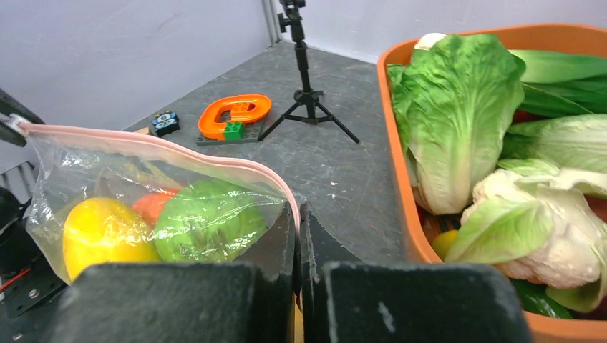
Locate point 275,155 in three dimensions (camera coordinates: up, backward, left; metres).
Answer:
(0.031, -0.554, 0.048)

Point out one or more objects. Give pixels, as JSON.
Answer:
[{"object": "zipper", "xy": [177, 149]}]

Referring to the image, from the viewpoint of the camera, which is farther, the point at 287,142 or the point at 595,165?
the point at 287,142

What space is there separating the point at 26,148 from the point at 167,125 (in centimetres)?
31.4

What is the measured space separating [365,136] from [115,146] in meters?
0.44

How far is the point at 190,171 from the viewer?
0.552 feet

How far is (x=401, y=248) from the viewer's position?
38.9 centimetres

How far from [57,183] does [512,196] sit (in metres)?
0.34

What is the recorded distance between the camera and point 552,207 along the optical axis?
0.798 feet

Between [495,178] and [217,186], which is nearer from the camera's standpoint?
[217,186]

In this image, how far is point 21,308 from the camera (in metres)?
0.41

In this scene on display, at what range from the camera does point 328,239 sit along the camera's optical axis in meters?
0.10

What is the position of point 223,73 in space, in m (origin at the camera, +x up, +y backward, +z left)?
(0.263, -0.823, 0.209)

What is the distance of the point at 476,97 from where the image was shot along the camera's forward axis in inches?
10.95

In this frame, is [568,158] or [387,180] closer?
[568,158]

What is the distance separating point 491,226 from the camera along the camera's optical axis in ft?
0.78

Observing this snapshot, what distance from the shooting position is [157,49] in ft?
2.48

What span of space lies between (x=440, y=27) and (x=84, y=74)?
2.483 feet
